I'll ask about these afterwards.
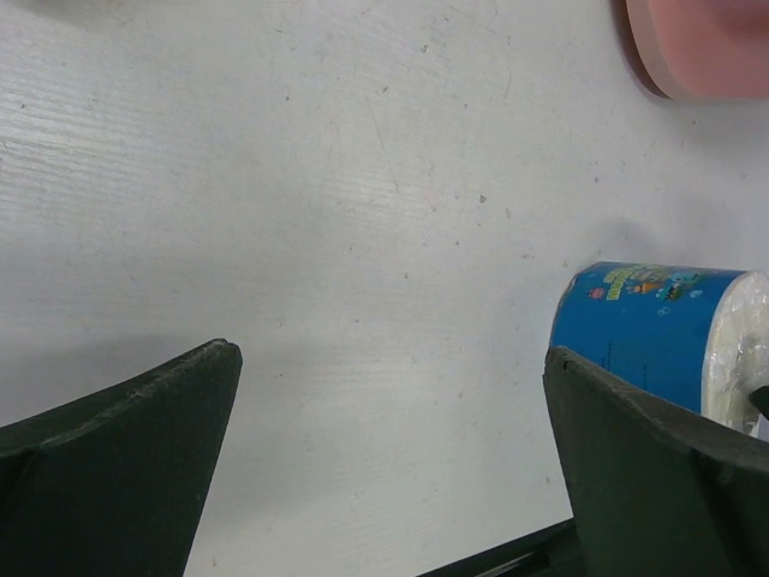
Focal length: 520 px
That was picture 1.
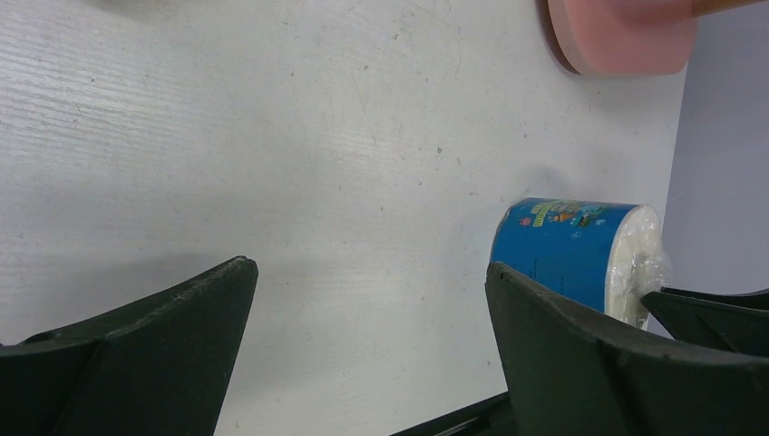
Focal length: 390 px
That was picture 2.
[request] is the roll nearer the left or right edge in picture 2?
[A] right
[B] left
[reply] [A] right
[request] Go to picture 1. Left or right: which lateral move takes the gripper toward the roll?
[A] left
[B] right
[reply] [B] right
